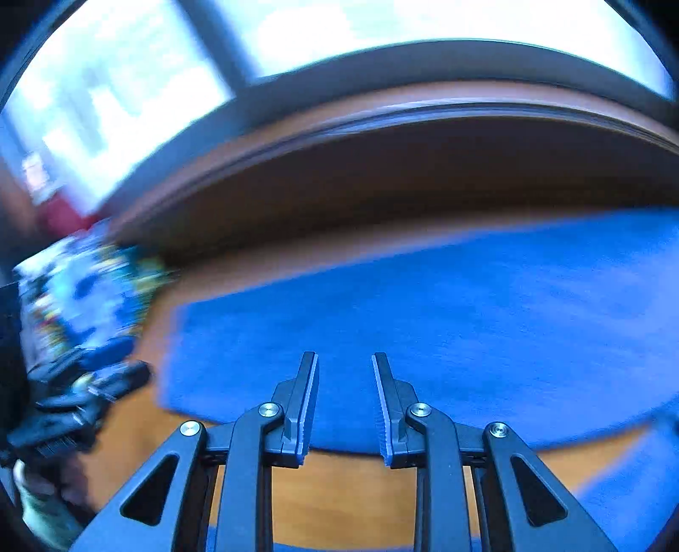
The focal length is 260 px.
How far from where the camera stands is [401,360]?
0.547 ft

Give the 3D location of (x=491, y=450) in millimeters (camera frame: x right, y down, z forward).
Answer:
(41, 44, 52)

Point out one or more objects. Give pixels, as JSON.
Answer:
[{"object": "cloth", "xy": [425, 323]}]

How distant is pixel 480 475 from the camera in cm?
5.4

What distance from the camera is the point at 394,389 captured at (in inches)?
3.52

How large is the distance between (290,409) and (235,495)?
37mm

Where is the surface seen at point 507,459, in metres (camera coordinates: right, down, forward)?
(0.044, 0.045, 0.047)

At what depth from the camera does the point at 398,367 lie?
16.4cm

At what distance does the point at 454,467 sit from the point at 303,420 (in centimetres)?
4.6

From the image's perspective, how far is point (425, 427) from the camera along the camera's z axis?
6.6cm

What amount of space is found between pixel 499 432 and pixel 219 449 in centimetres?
8.1

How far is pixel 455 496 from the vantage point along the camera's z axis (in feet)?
0.13

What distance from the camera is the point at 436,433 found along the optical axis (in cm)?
6.2

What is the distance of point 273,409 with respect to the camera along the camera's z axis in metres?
0.07
